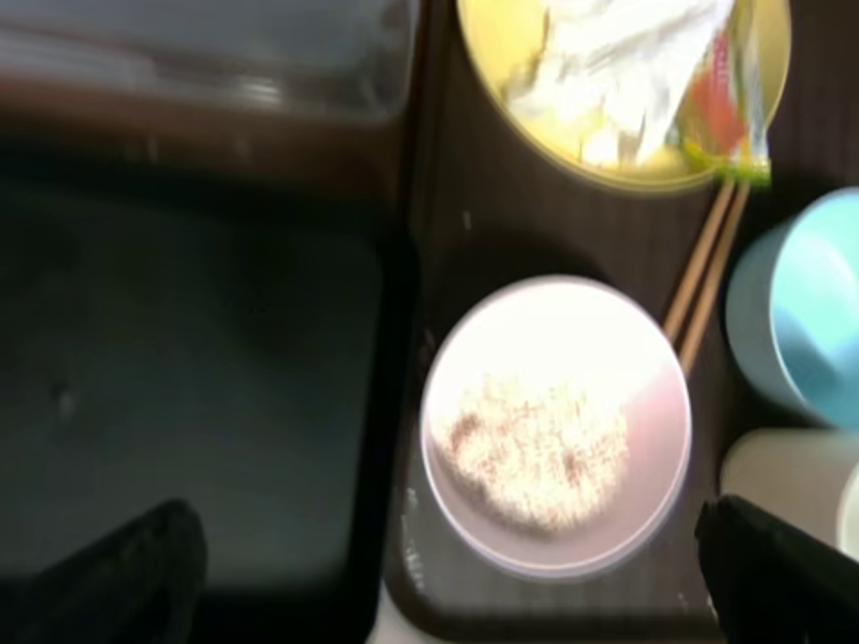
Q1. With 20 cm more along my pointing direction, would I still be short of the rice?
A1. No.

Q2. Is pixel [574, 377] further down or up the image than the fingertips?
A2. Up.

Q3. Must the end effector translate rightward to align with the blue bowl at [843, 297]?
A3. Yes.

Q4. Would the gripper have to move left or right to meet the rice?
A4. Right.

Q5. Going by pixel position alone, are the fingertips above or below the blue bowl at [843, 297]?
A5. Below.

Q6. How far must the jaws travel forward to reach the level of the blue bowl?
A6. 22.9 cm.

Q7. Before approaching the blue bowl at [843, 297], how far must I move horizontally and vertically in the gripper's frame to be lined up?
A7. 22.4 cm right; 5.8 cm down.

